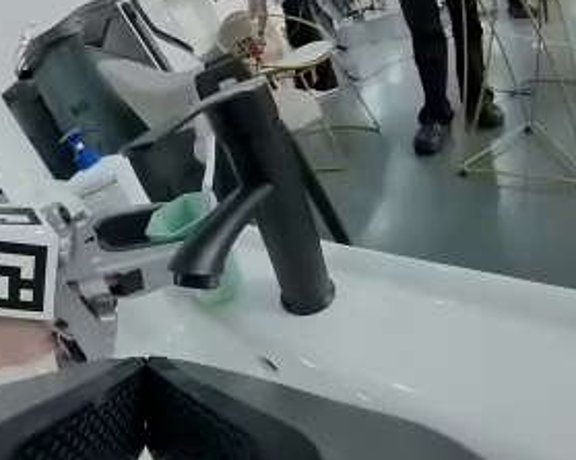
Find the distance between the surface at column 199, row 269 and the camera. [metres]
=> The surface at column 199, row 269 sits about 0.147 m away.
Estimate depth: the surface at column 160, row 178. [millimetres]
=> About 1154 mm.
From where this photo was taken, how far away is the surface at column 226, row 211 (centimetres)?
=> I'd estimate 17.4 cm.
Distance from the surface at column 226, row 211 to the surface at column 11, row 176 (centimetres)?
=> Estimated: 151.2 cm.
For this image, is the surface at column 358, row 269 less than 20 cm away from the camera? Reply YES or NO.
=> NO.
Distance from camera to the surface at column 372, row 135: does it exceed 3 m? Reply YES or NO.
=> NO.
